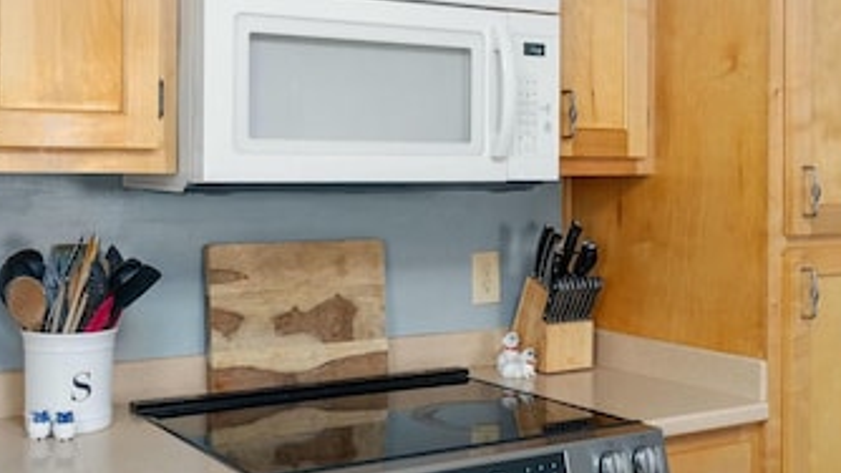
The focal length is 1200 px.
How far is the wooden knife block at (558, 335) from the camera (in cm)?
264.6
